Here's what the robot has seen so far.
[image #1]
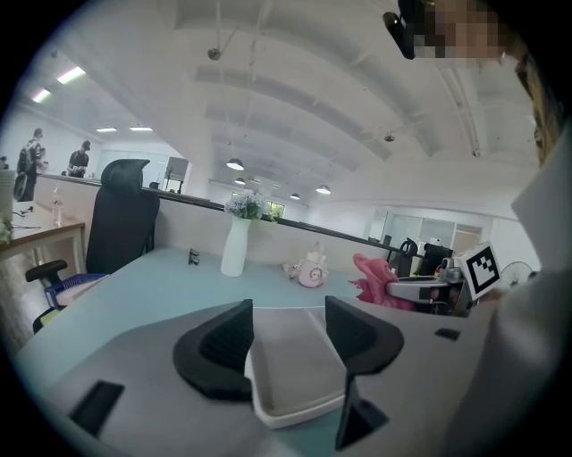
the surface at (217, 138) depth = 4.0 m
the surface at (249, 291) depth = 0.4 m
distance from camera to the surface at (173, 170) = 3.7 m
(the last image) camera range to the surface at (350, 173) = 4.6 m
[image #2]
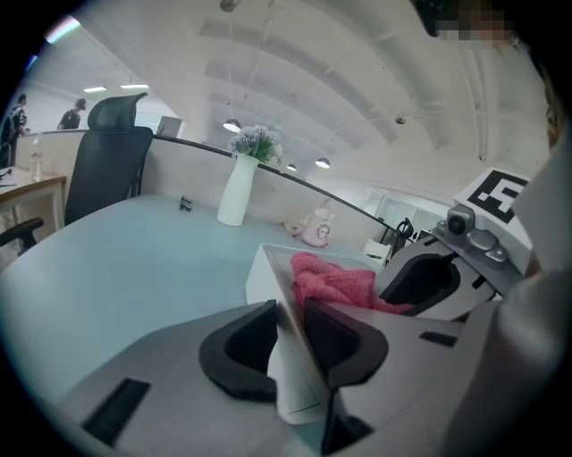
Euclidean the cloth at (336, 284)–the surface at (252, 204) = 0.6 m
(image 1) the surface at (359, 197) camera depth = 4.2 m
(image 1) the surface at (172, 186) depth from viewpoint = 3.8 m
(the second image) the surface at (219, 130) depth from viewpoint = 4.3 m
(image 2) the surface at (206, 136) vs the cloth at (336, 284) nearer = the cloth at (336, 284)
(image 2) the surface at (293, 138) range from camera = 4.7 m
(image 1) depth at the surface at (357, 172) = 4.3 m
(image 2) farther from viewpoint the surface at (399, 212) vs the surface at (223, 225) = the surface at (399, 212)
